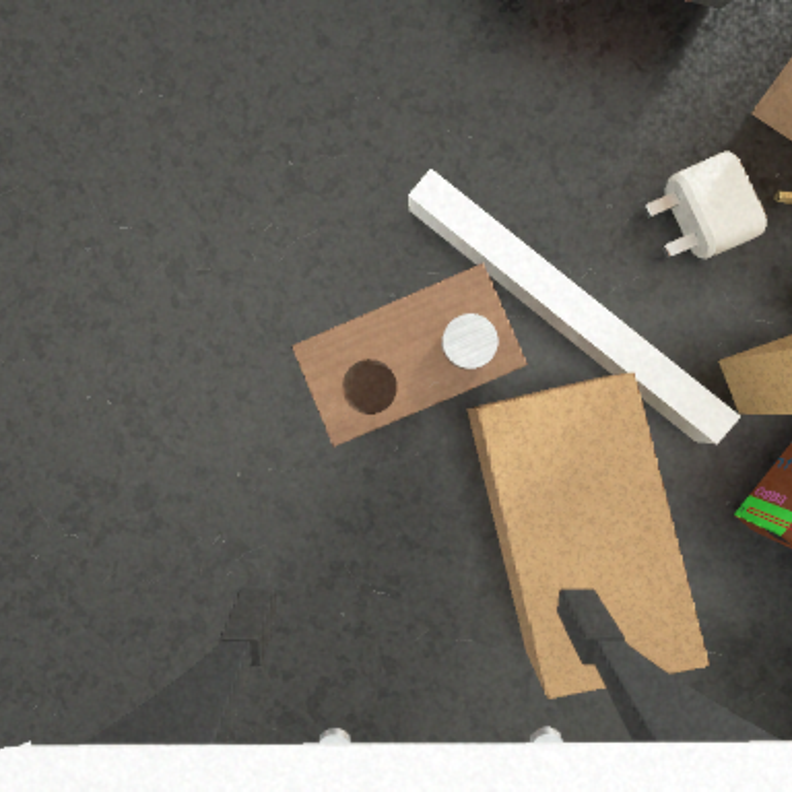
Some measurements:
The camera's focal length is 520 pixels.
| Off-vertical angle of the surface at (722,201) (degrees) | 90° |
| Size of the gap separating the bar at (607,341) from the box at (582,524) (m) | 0.006 m |
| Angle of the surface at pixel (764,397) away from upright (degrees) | 0° |
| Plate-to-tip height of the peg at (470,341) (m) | 0.008 m |
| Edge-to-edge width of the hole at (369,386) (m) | 0.021 m |
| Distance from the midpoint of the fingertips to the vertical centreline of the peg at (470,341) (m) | 0.077 m |
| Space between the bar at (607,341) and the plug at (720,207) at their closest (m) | 0.042 m |
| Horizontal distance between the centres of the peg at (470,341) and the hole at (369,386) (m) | 0.040 m |
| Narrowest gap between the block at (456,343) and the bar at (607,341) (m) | 0.020 m |
